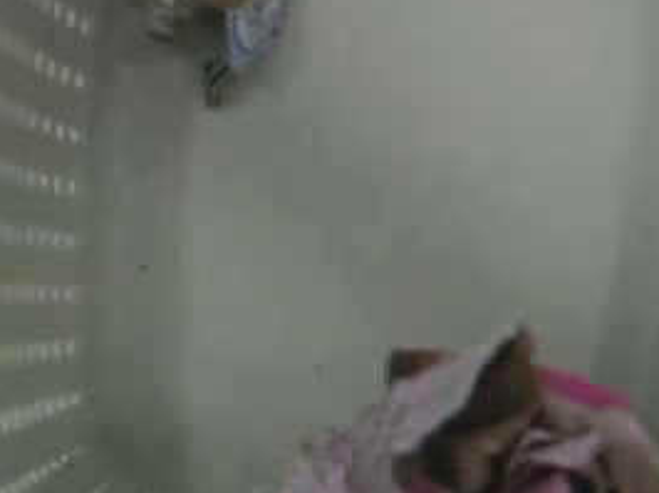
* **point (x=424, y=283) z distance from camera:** 25.7 centimeters
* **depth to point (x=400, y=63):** 25.7 centimeters
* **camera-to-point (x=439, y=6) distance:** 25.7 centimeters
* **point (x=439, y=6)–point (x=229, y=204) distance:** 6.0 centimeters
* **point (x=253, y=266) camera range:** 25.5 centimeters
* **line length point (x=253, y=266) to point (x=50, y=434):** 5.5 centimeters
